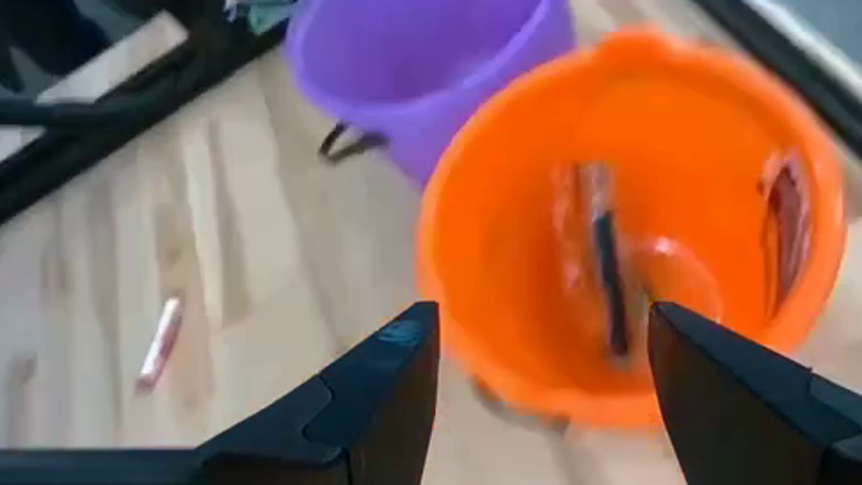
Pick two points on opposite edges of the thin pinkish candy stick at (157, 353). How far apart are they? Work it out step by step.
Actual size ≈ 7.3 cm
Endpoints: (145, 389), (178, 299)
Size in the image = sqrt((178 - 145)^2 + (389 - 299)^2) = 96 px
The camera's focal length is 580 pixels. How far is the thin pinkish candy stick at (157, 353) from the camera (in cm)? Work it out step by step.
Depth = focal length * actual size / size in the image = 580 * 7.3 / 96 = 44.1 cm
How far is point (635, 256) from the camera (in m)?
0.339
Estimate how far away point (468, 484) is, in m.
0.333
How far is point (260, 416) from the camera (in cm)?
6.3
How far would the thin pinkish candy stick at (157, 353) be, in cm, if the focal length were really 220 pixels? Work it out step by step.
Depth = focal length * actual size / size in the image = 220 * 7.3 / 96 = 16.7 cm
